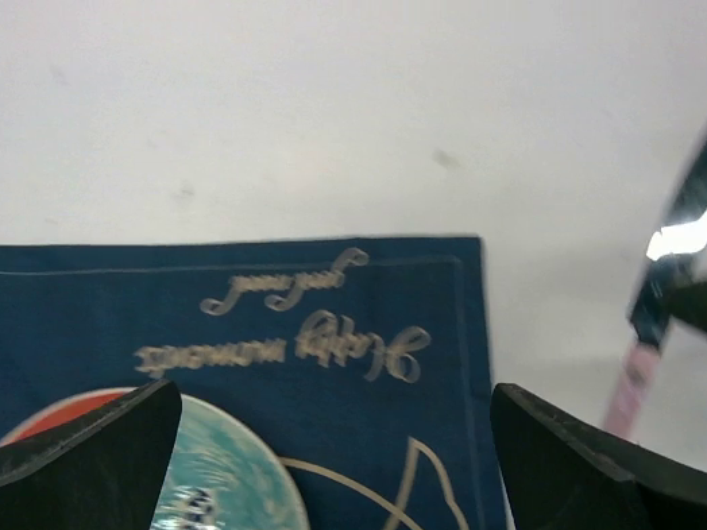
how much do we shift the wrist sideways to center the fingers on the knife Something like 0.142 metres to the right.
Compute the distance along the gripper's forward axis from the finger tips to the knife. 0.088 metres along the approach axis.
